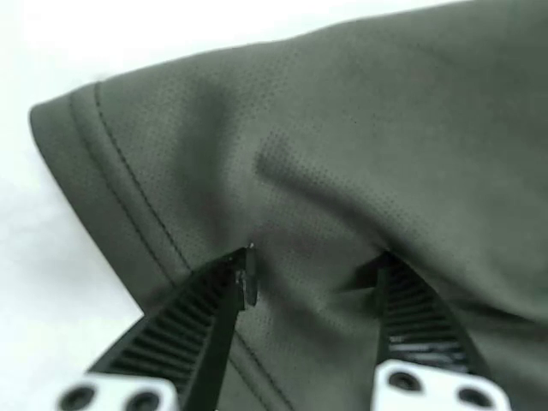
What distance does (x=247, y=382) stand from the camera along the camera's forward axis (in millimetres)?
138

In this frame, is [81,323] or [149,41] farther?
[81,323]

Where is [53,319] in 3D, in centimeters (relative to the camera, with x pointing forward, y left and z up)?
(13.6, 7.7, -4.0)

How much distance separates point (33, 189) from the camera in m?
0.120

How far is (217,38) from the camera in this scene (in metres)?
0.110

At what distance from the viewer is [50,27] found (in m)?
0.105

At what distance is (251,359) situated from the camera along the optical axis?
13.4 cm

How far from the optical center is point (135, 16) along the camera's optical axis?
0.104 metres

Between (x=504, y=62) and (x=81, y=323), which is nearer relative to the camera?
(x=504, y=62)

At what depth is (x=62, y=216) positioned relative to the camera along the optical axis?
0.123 meters

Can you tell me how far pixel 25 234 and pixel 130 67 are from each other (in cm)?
6.4

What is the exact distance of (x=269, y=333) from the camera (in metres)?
0.131

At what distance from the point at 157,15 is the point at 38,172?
0.194 ft

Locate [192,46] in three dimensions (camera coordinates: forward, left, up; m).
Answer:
(0.110, 0.023, 0.045)

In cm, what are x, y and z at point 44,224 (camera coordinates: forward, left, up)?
(12.4, 7.3, -0.6)

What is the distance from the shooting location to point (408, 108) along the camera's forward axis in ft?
0.357

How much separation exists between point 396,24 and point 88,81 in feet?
0.284

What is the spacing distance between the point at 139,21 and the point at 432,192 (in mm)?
94

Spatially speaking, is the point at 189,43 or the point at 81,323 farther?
the point at 81,323

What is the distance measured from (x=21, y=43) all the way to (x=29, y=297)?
8.2 centimetres

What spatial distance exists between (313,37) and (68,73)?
0.069 m
